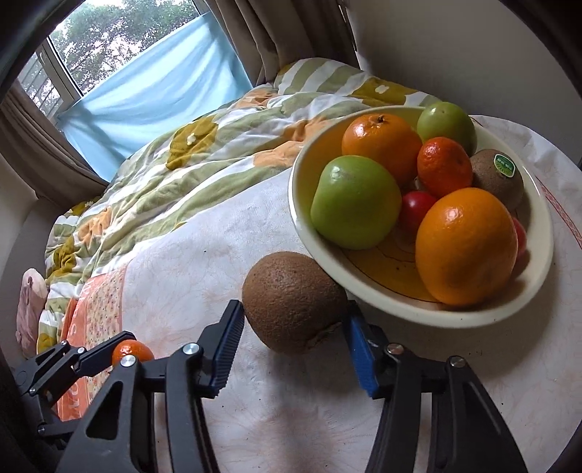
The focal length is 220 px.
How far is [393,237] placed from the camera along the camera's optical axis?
0.132m

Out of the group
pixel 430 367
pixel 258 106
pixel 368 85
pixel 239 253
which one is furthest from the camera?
pixel 258 106

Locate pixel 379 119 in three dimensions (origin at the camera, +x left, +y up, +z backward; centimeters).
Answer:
(-5.9, 8.7, -12.2)

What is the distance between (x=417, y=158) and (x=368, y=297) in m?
0.091

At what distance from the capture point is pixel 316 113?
0.561 m

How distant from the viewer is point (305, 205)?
0.448ft

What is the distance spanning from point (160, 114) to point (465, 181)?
1.445 m

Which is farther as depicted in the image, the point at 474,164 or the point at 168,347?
the point at 168,347

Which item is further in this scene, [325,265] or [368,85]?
[368,85]

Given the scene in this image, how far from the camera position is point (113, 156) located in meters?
1.002

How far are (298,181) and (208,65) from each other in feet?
4.279

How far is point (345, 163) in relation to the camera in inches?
4.38

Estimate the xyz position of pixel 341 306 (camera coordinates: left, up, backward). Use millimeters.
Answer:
(-24, -28, -103)

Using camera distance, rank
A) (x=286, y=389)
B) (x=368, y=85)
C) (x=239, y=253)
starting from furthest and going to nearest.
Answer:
(x=368, y=85) → (x=239, y=253) → (x=286, y=389)

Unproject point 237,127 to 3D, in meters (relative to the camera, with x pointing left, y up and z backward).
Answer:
(0.166, 0.375, -0.598)

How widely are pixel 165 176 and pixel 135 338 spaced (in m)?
0.720

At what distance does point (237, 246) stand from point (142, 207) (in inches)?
24.47

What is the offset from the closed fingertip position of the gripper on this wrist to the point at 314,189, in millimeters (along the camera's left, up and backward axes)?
(-16, 79, -24)

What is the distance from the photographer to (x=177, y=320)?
15.8 centimetres

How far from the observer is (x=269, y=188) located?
0.203 metres

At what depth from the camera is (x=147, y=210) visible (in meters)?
0.596

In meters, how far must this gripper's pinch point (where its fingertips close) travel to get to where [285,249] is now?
0.049

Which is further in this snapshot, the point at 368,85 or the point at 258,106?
the point at 258,106

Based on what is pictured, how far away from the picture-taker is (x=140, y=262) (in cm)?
21.3

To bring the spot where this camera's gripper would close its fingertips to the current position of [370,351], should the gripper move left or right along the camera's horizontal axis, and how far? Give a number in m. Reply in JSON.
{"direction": "right", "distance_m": 0.030}

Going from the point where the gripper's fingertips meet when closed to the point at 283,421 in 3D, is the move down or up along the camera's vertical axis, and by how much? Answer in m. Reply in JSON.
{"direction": "down", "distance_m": 0.062}

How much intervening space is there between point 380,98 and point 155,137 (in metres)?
1.232
